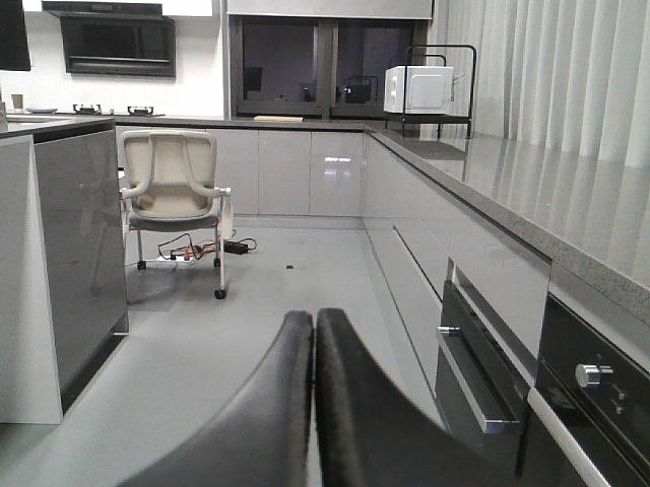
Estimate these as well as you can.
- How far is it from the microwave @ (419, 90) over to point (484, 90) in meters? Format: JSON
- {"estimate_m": 0.67}
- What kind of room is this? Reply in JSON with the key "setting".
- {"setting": "kitchen"}
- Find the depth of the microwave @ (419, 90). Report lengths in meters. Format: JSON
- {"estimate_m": 2.61}
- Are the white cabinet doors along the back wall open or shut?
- shut
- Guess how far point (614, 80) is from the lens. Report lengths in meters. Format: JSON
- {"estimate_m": 1.67}
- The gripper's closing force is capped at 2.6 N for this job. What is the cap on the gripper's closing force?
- The gripper's closing force is capped at 2.6 N.
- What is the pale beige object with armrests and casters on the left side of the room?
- a chair
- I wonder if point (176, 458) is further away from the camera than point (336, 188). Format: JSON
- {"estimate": false}
